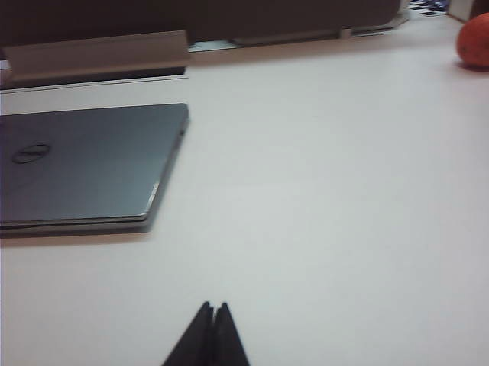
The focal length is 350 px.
Which side border of the image, left or right, has more space between it and the laptop?
Right
Scanning the image from left to right, would you reach the laptop after or before the gripper?
Before
If the image were rotated by four quarter turns, would the Dell logo sit on the right or left?
Left
